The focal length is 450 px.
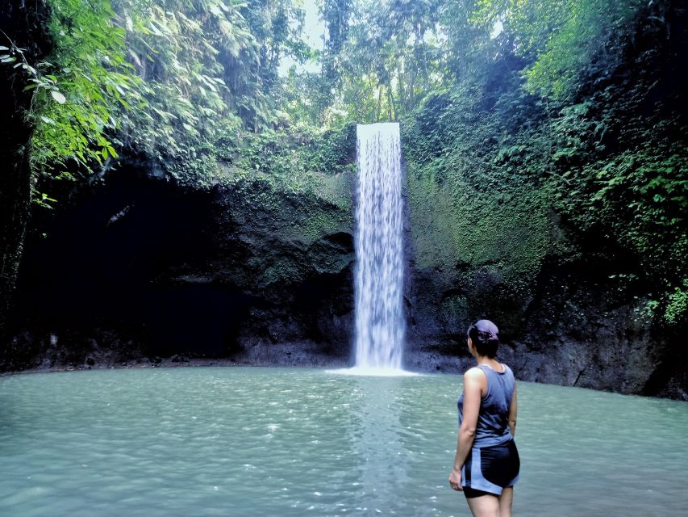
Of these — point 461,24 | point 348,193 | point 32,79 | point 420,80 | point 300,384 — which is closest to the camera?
point 32,79

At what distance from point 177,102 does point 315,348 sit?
9.13 meters

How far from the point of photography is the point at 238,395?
8.39 metres

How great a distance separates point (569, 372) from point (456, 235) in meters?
4.87

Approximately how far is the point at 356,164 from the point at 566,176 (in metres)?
7.28

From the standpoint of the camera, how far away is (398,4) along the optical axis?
22.0 meters

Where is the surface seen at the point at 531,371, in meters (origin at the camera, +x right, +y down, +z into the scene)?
(4.78, 2.88, 11.46)

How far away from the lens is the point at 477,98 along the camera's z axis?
15.3 meters

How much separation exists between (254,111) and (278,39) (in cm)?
411

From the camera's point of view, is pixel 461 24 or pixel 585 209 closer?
pixel 585 209

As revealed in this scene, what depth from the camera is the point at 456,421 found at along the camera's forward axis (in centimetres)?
627

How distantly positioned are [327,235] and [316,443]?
1055 cm

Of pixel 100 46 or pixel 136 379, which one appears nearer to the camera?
pixel 100 46

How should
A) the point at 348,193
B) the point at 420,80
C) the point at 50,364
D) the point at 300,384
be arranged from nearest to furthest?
the point at 300,384
the point at 50,364
the point at 348,193
the point at 420,80

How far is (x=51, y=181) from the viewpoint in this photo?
11.6 metres

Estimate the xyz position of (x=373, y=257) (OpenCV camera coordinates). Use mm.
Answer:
(965, -40, 14969)

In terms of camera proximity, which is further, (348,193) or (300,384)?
(348,193)

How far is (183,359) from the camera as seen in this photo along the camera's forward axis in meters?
15.3

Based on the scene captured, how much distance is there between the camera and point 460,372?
1296 centimetres

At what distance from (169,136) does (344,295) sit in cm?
743

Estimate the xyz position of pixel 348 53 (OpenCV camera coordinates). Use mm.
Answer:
(208, -10528, 23203)

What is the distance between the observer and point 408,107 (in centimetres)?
2391

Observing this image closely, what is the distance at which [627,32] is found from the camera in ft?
34.8
